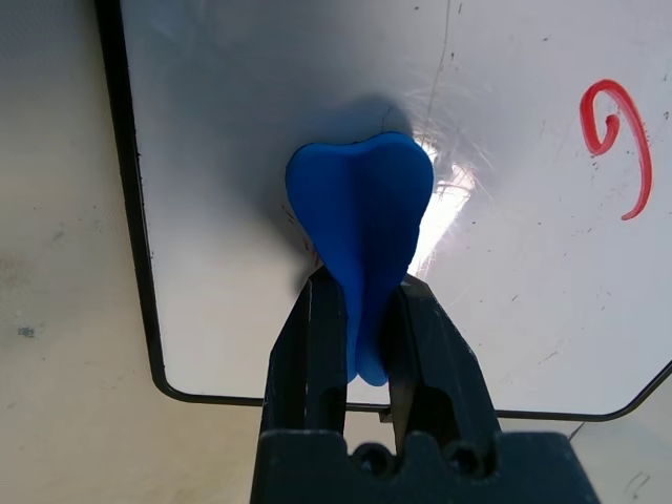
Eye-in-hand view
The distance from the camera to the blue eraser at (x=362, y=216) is 0.104 metres.
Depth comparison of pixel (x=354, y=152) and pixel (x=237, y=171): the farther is pixel (x=237, y=171).
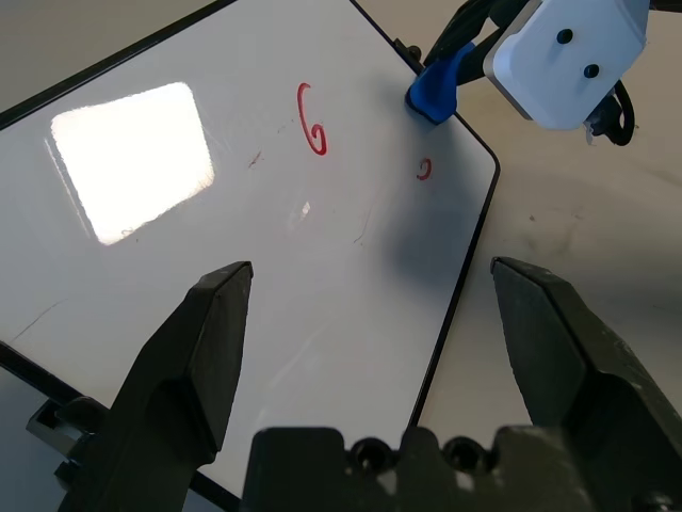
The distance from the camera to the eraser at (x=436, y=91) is 0.279 metres.
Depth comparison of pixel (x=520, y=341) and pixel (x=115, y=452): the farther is pixel (x=520, y=341).
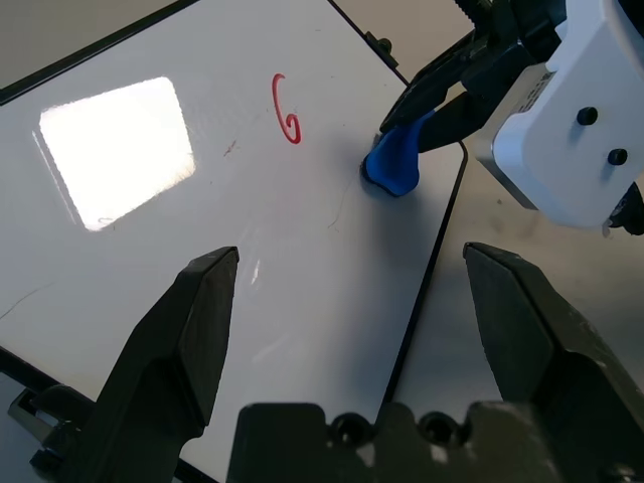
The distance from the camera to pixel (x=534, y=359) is 0.081 metres.
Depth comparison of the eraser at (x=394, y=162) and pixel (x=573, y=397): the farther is the eraser at (x=394, y=162).
